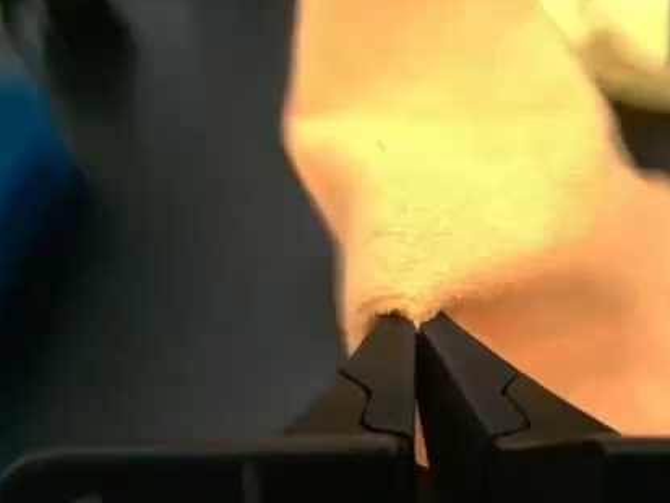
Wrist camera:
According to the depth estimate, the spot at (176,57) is 0.490m from the camera.
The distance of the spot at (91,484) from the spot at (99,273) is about 0.354m.
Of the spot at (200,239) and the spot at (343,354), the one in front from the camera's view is the spot at (343,354).
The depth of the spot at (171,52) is 0.495m.
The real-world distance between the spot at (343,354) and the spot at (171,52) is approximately 0.345m.
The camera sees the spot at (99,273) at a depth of 0.362m.
